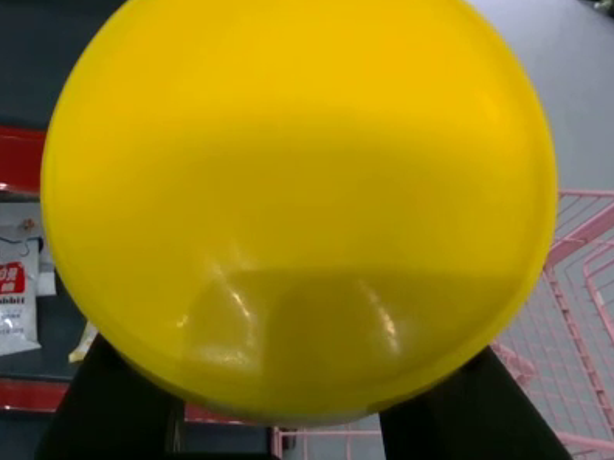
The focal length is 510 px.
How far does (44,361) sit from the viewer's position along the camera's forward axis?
23.70 inches

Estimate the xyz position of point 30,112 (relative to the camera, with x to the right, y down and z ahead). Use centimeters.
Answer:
(-17.2, -7.4, 29.4)

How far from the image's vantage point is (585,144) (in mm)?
2415

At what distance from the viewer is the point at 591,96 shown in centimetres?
265.7

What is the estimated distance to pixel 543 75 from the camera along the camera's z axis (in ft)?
8.727

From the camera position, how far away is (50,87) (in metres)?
0.314

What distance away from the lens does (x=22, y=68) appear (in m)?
0.320

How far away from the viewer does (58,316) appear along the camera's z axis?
2.103 ft

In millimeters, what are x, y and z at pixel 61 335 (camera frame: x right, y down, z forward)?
(-325, 141, 628)

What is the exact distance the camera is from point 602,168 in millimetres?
2350

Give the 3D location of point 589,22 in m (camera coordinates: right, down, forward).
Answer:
(1.523, -1.138, 3.040)

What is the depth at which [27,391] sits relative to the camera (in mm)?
591
